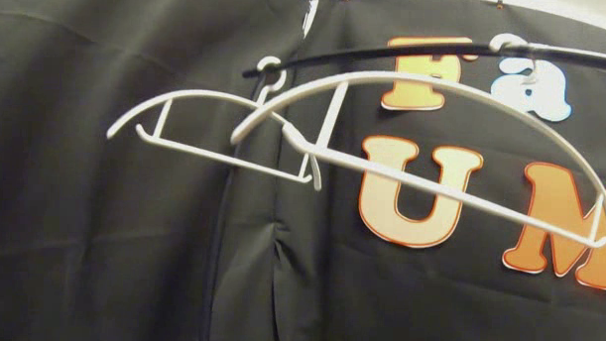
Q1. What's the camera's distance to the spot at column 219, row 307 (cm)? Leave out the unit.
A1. 75.7

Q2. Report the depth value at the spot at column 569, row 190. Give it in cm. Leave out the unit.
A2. 56.6

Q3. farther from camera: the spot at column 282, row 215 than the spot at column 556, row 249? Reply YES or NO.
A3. YES

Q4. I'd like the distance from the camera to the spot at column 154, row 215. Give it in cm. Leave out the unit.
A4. 58.5

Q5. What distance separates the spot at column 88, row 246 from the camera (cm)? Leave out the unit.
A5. 44.6

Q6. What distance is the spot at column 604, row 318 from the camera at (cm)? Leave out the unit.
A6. 41.8

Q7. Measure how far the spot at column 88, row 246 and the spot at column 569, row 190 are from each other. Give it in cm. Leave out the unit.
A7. 102.5

